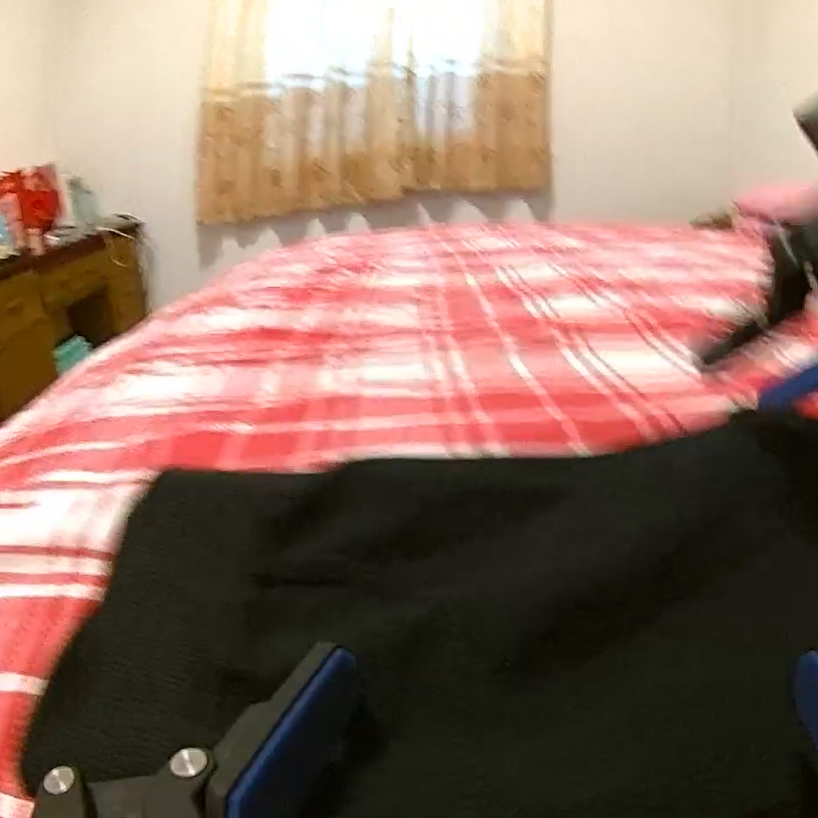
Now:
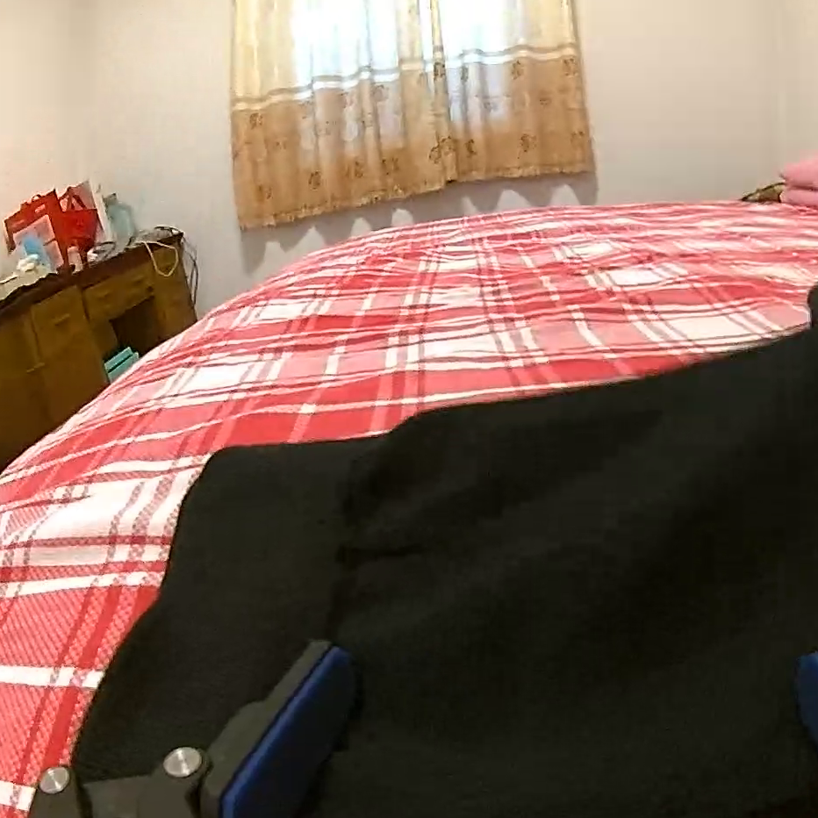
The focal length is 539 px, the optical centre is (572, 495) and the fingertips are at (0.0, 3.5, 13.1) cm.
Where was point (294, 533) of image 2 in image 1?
[223, 556]
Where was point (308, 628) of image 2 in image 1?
[234, 651]
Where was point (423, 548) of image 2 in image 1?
[343, 581]
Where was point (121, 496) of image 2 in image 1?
[63, 506]
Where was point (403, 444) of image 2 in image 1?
[326, 477]
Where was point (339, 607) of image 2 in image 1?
[263, 633]
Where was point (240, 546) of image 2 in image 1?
[173, 566]
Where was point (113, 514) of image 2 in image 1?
[56, 524]
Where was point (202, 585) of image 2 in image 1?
[135, 604]
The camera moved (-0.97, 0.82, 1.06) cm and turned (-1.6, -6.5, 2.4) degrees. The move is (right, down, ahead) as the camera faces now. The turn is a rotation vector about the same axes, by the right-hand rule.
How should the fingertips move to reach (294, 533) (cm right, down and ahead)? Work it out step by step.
Match in image 1: (223, 556)
Lens distortion: too large to triangulate
Depth by eye ≈ 13.0 cm
Right of the camera ≈ -7.4 cm
Down from the camera ≈ 1.0 cm
From the fingertips = (right, down, depth) − fingertips = (-7.4, 1.0, 13.0) − (0.0, 3.5, 13.1) = (-7.4, -2.5, -0.1) cm
Would the fingertips close on that exact spot? no
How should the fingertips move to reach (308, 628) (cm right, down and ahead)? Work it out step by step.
Match in image 1: (234, 651)
Lens distortion: too large to triangulate
Depth by eye ≈ 11.1 cm
Right of the camera ≈ -6.1 cm
Down from the camera ≈ 3.1 cm
From the fingertips = (right, down, depth) − fingertips = (-6.1, 3.1, 11.1) − (0.0, 3.5, 13.1) = (-6.1, -0.4, -2.0) cm
Would the fingertips close on that exact spot? no
